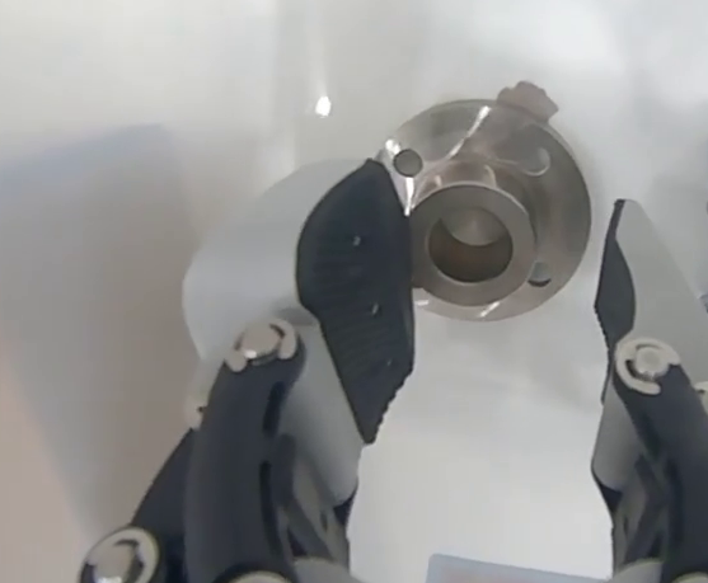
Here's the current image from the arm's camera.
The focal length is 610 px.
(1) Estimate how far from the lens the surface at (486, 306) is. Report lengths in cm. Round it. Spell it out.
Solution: Fourteen centimetres.
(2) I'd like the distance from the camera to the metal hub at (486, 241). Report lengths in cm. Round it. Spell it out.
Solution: Fourteen centimetres.
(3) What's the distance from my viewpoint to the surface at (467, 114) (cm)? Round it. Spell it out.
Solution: Fourteen centimetres.
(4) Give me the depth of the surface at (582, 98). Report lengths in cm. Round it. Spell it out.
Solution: Thirteen centimetres.
